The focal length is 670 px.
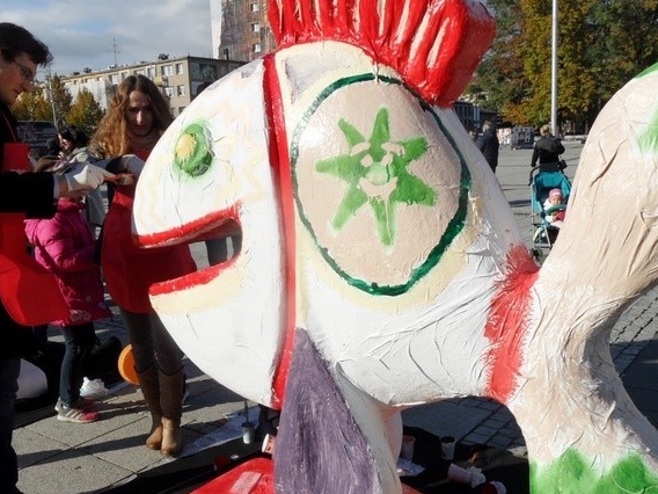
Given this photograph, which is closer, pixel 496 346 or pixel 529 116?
pixel 496 346

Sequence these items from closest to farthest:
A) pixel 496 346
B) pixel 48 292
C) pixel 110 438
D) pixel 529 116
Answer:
pixel 496 346 < pixel 48 292 < pixel 110 438 < pixel 529 116

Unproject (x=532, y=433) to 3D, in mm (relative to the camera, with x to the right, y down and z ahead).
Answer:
(494, 453, 1653)

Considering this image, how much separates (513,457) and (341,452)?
1.60m

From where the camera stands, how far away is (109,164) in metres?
2.55

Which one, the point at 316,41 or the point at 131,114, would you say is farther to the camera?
the point at 131,114

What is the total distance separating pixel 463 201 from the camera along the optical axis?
1654mm

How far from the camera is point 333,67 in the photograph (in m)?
1.74

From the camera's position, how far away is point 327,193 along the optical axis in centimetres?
171

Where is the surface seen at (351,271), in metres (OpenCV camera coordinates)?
(0.06, 0.06, 1.71)

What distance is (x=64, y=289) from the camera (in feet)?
12.0

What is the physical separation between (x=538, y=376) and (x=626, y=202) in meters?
0.46

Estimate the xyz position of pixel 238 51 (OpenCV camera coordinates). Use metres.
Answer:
(-1.34, -2.88, 9.78)

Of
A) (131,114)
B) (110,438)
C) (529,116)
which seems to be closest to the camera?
(131,114)

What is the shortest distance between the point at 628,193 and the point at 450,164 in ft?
1.33

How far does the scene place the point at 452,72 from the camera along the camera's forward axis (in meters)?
1.66

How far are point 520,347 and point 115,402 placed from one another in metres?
2.97

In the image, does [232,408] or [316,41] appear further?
[232,408]

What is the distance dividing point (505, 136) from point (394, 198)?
4326 centimetres

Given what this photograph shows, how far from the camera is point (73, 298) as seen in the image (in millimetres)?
3641

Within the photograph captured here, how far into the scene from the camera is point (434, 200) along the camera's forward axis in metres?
1.63

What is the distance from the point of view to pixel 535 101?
31.0 m

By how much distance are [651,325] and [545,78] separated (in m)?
28.0
